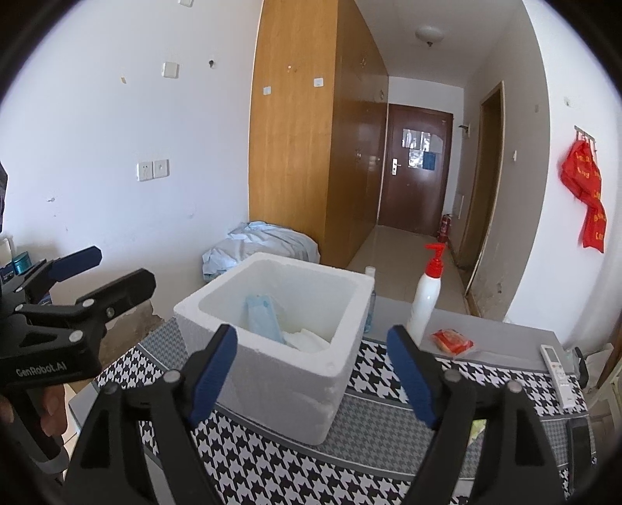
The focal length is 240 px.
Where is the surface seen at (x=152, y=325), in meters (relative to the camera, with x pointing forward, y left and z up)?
(1.033, 0.848, -0.326)

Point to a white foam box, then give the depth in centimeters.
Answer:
(280,373), 17.8 centimeters

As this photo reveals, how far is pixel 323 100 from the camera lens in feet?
3.714

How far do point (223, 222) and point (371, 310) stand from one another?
1250 mm

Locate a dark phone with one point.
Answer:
(579, 443)

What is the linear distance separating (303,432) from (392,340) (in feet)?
0.634

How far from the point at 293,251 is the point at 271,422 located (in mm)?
1133

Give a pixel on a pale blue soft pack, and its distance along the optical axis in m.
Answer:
[262, 317], 0.306 m

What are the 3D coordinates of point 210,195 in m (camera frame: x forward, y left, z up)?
(1.256, 0.583, 0.398)

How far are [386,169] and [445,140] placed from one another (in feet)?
3.546

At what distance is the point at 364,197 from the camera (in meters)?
2.417

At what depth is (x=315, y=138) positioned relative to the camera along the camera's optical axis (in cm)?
125.3

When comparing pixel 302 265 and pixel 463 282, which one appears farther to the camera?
pixel 463 282

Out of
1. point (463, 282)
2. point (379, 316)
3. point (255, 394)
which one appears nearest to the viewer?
point (255, 394)

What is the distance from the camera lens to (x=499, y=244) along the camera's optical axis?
133.3cm

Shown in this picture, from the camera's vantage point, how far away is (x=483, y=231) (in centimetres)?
214.5

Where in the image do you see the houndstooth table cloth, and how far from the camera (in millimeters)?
(272,466), 199 millimeters

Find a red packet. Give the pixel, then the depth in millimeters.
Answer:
(453, 342), 366 millimeters

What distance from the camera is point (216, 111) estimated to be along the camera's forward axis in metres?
1.073

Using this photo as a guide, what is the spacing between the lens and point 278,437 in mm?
238

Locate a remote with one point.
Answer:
[558, 369]

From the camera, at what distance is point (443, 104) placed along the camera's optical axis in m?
2.549

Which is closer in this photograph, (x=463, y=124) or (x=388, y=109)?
(x=463, y=124)
